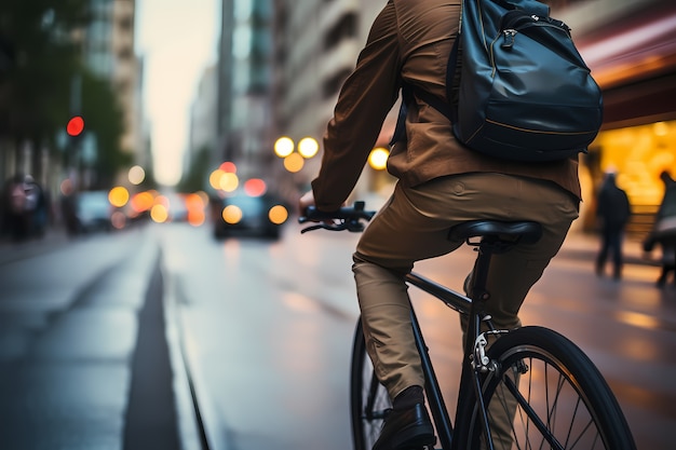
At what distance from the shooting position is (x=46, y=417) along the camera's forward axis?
4.45 meters

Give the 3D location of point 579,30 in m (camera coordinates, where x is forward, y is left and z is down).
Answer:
(14.04, -3.51, -2.83)

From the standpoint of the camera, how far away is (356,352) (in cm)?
321

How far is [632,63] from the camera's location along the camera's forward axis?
8.79m

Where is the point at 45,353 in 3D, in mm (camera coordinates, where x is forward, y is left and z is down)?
(6355, 1924, 847)

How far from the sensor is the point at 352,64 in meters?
53.3

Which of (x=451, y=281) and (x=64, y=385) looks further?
(x=451, y=281)

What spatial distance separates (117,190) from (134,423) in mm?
42217

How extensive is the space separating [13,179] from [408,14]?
25.1 meters

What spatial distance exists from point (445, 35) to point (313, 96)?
64805 millimetres

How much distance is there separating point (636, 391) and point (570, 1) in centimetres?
1171

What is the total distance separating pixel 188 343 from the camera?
699 cm

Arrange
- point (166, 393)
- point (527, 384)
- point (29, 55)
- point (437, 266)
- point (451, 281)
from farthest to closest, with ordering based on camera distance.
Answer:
point (29, 55)
point (437, 266)
point (451, 281)
point (166, 393)
point (527, 384)

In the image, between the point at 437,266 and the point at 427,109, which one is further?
the point at 437,266

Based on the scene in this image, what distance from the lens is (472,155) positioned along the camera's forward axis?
90.7 inches

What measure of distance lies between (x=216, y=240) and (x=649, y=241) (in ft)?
65.2

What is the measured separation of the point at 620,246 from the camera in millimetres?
14727

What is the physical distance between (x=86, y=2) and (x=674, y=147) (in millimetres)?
21237

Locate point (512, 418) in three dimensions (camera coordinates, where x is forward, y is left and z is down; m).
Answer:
(2.36, -0.43, 0.47)

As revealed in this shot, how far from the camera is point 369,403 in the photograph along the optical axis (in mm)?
3154

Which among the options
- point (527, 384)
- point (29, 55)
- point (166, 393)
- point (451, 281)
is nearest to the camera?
point (527, 384)

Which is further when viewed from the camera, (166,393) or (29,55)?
(29,55)

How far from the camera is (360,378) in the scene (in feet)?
10.6
